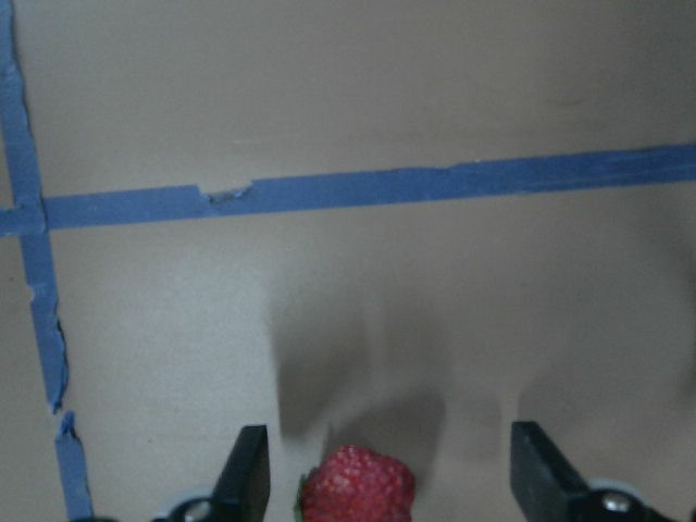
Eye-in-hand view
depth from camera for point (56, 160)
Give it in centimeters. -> about 15.2 centimeters
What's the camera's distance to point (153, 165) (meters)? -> about 0.149 meters
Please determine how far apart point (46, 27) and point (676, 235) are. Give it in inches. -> about 7.4 inches
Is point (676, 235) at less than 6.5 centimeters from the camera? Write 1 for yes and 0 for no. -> 0
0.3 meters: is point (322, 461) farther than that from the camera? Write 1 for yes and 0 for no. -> 0
